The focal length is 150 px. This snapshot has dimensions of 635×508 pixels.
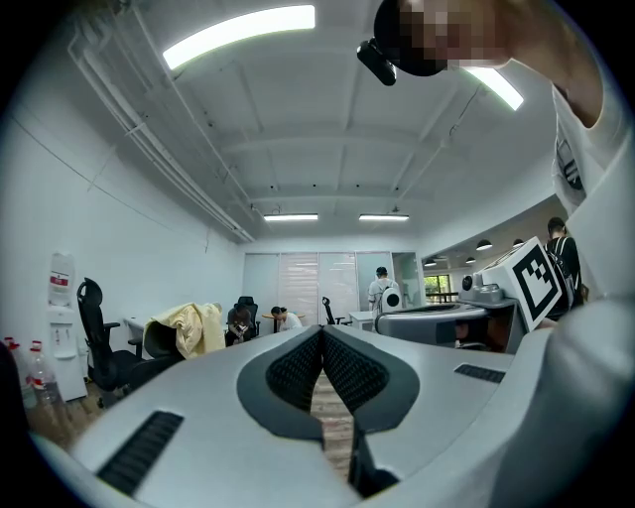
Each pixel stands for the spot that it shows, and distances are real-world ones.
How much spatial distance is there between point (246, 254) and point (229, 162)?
2.45m

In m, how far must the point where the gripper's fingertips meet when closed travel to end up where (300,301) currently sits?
3.85

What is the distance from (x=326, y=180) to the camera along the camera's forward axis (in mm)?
3200

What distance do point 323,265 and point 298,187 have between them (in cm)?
210.6

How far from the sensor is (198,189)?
1848 millimetres

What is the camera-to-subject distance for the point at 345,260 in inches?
159.70

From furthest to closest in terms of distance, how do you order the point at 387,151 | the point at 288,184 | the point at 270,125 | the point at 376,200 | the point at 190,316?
the point at 376,200
the point at 288,184
the point at 387,151
the point at 270,125
the point at 190,316

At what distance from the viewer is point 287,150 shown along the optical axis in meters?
2.43

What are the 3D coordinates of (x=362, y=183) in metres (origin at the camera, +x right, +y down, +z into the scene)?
(1.017, -1.644, 3.260)

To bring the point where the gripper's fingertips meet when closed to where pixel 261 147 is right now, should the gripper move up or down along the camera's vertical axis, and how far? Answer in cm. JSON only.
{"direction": "up", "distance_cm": 185.8}

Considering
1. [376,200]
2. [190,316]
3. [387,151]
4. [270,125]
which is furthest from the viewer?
[376,200]

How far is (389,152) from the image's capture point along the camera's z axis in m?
2.41

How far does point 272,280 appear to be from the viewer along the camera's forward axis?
3.86m

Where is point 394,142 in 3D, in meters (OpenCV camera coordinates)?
(1.255, -1.853, 2.019)

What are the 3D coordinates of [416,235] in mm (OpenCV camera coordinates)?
(3062, -551, 4249)

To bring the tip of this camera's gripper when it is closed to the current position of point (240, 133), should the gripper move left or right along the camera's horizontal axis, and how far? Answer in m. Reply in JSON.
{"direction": "left", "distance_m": 1.336}

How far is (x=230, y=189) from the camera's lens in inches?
106.04

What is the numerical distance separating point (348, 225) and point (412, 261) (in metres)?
2.21

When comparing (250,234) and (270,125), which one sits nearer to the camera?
(270,125)

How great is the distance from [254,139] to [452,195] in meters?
4.29

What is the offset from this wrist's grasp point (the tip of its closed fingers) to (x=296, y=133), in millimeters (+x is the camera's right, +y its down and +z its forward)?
(-382, -2002, 1938)

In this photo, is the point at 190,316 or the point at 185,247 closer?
the point at 190,316

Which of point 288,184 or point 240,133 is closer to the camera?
point 240,133

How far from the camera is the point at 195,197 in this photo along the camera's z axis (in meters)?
1.97

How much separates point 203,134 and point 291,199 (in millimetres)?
2336

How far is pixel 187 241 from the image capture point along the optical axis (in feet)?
7.20

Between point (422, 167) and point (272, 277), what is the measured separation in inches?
175.90
